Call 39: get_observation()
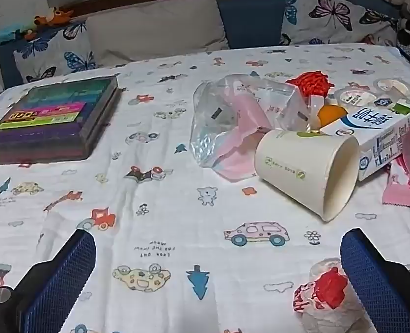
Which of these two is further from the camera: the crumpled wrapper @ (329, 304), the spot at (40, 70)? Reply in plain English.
The spot at (40, 70).

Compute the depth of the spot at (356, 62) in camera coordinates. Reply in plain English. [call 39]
Depth: 22.1 in.

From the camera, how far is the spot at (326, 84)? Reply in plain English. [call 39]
That's 14.8 in.

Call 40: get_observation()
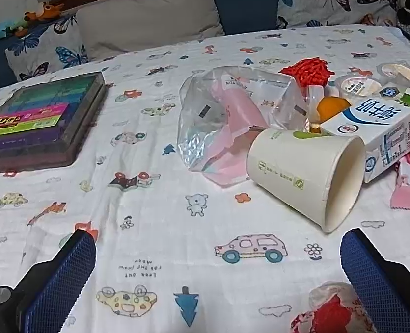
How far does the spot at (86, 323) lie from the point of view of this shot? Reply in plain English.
It's about 7.8 in away.

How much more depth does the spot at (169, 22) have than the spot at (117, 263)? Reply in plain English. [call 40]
The spot at (169, 22) is 35.1 in farther back.

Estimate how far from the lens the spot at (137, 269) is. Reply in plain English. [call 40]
Roughly 9.1 in.

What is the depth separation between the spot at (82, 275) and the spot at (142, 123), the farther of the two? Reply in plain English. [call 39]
Something like 13.7 in.

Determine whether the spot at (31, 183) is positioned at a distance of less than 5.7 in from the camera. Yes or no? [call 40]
No.

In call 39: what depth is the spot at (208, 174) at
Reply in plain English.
About 13.1 in.

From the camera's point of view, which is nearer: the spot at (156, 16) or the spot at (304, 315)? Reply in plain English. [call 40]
Closer: the spot at (304, 315)

